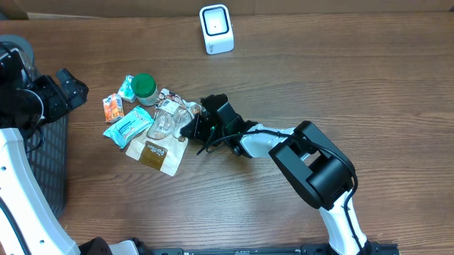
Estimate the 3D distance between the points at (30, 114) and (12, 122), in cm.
8.9
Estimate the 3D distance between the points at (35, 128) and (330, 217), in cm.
52.7
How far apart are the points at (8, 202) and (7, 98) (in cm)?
12.6
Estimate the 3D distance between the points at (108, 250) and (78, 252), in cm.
7.8
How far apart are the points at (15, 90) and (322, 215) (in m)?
0.561
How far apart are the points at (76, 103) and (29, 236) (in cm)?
24.9
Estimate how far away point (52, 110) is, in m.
0.527
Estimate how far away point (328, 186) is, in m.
0.525
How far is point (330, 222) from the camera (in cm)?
60.4
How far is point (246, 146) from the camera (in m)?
0.717
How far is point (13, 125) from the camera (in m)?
0.391
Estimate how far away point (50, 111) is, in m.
0.527
